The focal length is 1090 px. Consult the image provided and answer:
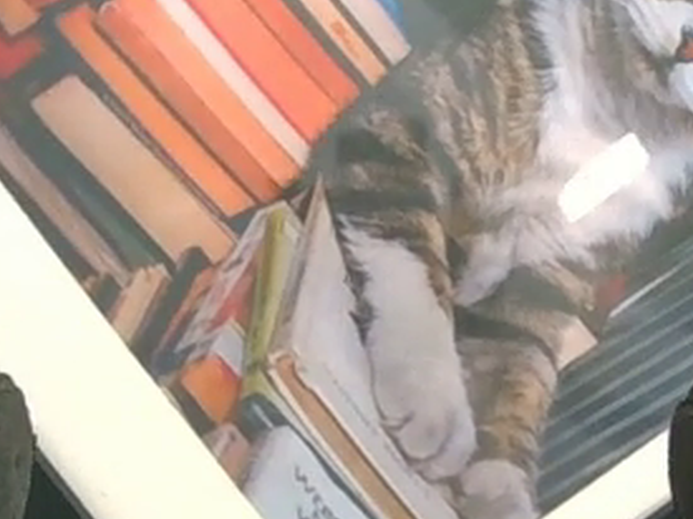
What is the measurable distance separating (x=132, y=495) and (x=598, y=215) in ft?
0.588

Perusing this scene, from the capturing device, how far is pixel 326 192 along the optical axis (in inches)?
13.89

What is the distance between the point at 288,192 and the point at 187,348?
0.061m

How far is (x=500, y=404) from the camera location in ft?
1.175

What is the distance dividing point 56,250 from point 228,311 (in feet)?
0.195

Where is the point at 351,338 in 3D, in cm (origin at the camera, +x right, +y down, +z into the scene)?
(0.2, 2.6, 35.7)

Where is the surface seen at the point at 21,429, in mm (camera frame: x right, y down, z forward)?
(-45, 24, 152)

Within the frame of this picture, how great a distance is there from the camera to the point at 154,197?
1.164ft

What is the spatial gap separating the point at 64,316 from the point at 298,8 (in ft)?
0.412

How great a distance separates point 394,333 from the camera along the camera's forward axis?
35.7 cm

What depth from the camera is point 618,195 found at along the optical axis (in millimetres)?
351

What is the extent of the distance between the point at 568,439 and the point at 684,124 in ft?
0.358

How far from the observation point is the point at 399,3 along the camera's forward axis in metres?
0.346

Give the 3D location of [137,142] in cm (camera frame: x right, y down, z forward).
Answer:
(-6.7, -3.8, 35.3)

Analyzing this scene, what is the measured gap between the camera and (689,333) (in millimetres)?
355

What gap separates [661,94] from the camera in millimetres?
347

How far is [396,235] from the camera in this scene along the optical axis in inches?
13.91

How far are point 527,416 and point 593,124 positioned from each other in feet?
0.320
